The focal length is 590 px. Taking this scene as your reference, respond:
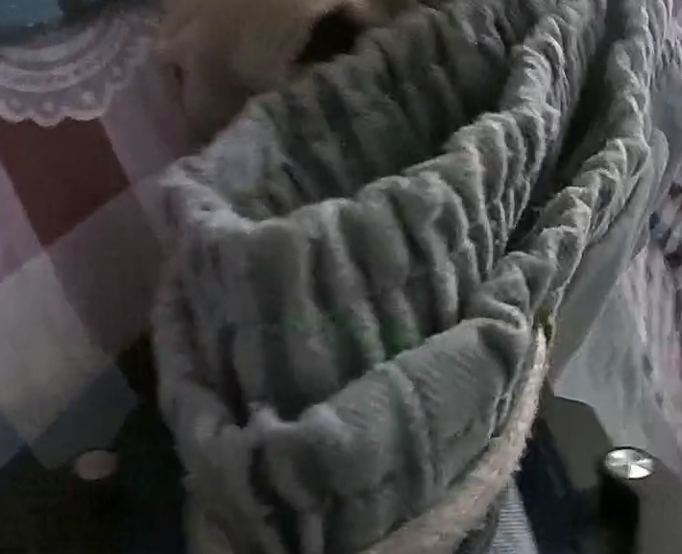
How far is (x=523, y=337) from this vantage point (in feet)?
0.248

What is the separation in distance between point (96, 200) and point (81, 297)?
1.6 cm

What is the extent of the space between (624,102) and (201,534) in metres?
0.102

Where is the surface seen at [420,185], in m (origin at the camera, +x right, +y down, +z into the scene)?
(0.010, -0.012, 0.075)

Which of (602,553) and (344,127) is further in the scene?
(344,127)

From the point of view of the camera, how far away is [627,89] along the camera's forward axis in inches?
3.86

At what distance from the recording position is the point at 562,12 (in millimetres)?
97

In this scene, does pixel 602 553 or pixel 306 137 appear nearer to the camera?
pixel 602 553

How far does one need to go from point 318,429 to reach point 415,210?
0.030m

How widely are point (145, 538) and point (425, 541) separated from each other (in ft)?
0.132

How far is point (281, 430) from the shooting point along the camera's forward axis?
6.7cm

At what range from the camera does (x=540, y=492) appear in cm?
8.1

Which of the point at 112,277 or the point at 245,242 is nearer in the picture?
the point at 245,242

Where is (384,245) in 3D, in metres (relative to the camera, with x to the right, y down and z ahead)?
(0.005, -0.004, 0.073)

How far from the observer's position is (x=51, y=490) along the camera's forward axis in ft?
0.239

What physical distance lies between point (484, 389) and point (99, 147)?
0.071 m

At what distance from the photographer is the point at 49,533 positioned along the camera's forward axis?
67 mm

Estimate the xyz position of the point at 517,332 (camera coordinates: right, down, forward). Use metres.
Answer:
(0.023, 0.008, 0.076)

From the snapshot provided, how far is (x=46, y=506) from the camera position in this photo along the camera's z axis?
2.77 inches

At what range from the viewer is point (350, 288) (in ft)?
0.240
